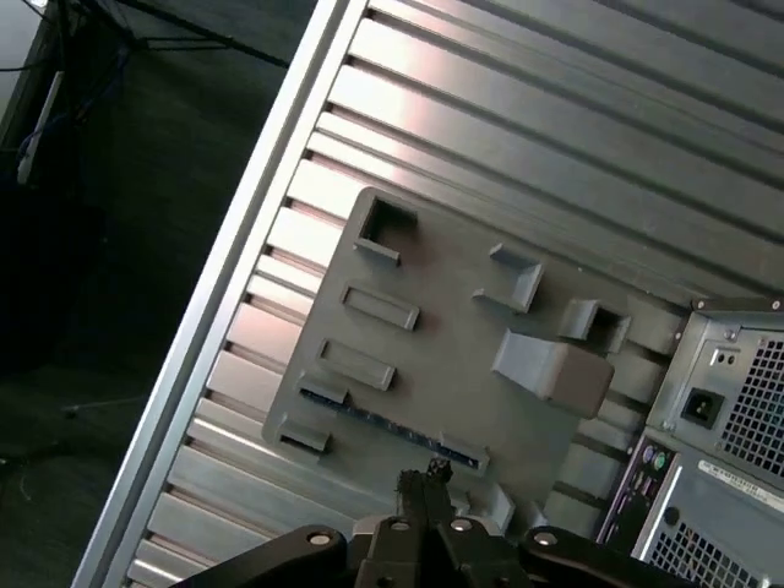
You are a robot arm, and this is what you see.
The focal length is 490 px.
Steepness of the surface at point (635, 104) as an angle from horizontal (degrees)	0 degrees
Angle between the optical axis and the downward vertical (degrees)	2 degrees
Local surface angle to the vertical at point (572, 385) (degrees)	88 degrees
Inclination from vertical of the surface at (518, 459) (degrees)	88 degrees
